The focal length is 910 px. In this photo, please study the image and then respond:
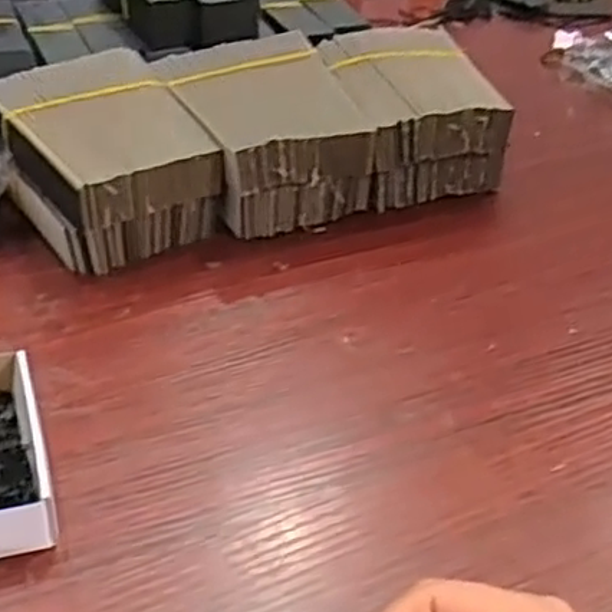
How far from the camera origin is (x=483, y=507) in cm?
39.8

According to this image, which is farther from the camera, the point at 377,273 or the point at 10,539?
the point at 377,273

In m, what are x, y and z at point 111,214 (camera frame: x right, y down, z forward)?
(-0.107, -0.050, 0.497)

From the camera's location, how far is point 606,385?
46.1cm

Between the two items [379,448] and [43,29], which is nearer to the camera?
[379,448]

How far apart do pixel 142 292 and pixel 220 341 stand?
0.064 metres

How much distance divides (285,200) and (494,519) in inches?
9.29

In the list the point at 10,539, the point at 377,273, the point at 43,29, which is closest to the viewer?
the point at 10,539

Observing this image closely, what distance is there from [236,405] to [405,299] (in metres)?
0.129

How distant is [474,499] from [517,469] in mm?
26

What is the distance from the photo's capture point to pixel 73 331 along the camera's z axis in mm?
475

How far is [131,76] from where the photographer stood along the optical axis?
56.3 centimetres

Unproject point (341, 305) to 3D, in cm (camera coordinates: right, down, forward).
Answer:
(1.9, 0.0, 50.5)

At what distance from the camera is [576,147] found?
690 mm

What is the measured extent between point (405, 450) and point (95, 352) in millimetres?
166

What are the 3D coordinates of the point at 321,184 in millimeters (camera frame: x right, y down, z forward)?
(9, -73, 549)

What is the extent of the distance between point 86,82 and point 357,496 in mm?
316

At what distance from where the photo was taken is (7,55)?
58.1 centimetres

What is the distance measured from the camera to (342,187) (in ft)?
1.829

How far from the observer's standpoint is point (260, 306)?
1.651 ft

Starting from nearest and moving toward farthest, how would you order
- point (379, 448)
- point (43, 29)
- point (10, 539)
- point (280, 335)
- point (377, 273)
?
point (10, 539) → point (379, 448) → point (280, 335) → point (377, 273) → point (43, 29)

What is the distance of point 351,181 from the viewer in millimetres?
559
